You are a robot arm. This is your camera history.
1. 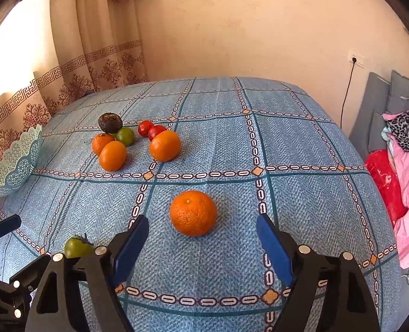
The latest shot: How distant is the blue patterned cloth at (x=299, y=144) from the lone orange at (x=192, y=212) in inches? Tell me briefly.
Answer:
6.9in
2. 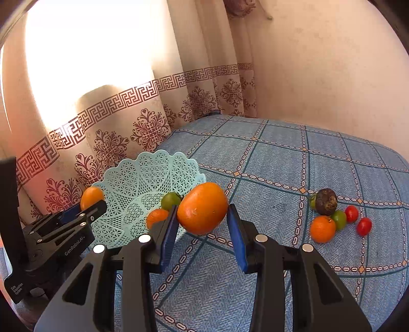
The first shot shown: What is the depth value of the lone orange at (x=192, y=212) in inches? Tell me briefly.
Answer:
I'd say 4.8in.
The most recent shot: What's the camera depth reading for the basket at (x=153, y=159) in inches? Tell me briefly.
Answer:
Close to 11.7in.
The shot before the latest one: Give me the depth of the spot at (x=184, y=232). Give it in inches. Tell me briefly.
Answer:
The spot at (x=184, y=232) sits about 4.8in away.
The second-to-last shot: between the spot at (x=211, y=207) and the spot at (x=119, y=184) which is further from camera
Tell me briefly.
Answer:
The spot at (x=119, y=184) is deeper.
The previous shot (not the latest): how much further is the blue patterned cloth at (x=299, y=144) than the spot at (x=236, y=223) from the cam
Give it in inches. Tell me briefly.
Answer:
The gap is 2.5in.
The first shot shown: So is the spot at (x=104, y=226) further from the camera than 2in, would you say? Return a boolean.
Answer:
True
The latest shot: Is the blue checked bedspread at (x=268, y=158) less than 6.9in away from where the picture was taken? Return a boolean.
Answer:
False
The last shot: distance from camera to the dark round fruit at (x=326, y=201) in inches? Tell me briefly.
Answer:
It's about 6.3in away.
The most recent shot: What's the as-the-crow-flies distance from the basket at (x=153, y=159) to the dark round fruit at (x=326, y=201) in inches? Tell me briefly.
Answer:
That's roughly 11.9in.
